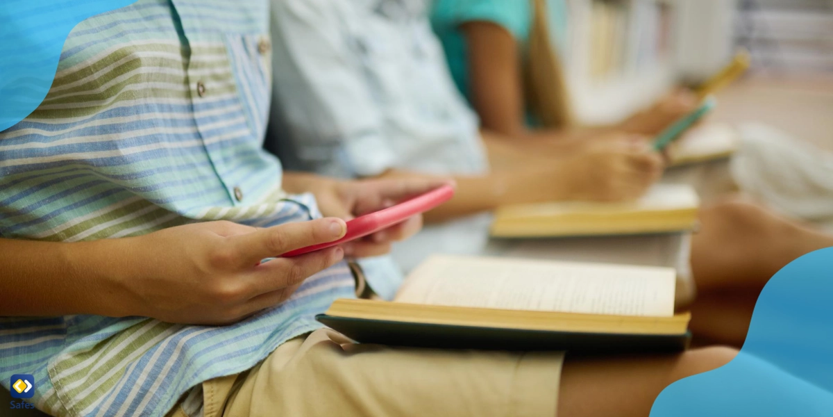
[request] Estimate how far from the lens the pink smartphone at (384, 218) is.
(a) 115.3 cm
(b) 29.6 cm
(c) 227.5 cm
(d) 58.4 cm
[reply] d
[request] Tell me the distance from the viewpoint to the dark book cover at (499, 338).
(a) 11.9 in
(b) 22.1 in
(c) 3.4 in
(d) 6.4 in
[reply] b
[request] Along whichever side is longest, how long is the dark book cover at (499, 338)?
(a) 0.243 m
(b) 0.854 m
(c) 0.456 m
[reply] a
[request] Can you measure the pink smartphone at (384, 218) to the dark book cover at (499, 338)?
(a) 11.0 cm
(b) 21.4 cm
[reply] a
